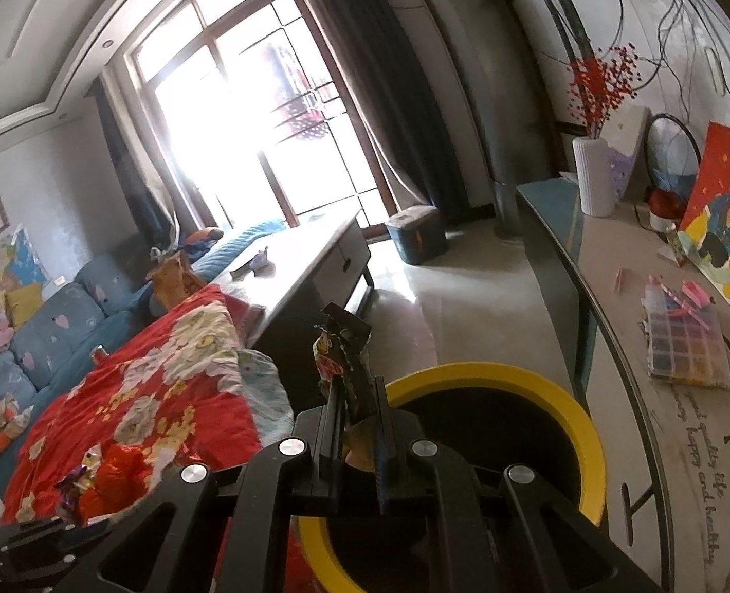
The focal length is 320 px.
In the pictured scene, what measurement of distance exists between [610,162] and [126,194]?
3.167 meters

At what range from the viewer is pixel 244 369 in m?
0.433

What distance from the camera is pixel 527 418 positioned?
0.893 ft

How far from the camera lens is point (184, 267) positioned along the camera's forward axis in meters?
1.026

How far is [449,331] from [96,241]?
3.299m

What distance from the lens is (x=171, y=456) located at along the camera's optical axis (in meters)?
0.256

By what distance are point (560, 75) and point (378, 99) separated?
3.186 feet

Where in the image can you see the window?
(257, 125)

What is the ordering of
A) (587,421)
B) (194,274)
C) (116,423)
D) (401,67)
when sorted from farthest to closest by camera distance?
1. (401,67)
2. (194,274)
3. (116,423)
4. (587,421)

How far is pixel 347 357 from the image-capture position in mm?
105

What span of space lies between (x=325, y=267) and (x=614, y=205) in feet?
3.218

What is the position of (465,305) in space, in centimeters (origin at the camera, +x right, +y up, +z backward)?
(41.5, -3.6, -126.0)

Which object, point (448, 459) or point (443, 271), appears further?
point (443, 271)

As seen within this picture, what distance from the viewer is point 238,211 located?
2525mm

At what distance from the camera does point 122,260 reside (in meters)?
2.331

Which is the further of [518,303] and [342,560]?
[518,303]

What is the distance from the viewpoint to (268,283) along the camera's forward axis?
106.3cm

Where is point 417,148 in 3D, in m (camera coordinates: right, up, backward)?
(0.293, 0.823, -1.610)
